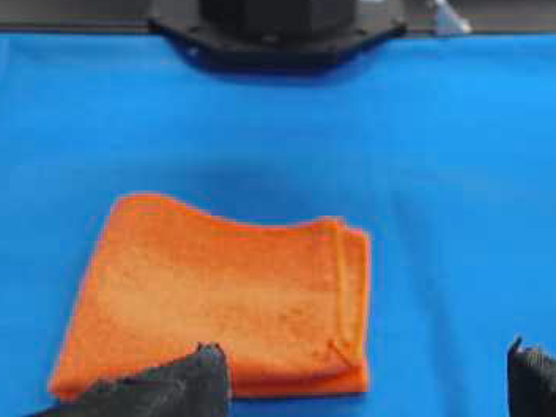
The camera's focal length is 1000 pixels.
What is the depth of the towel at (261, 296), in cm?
52.1
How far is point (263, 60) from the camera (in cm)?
76.2
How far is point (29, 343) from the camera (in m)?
0.511
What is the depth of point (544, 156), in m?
0.682
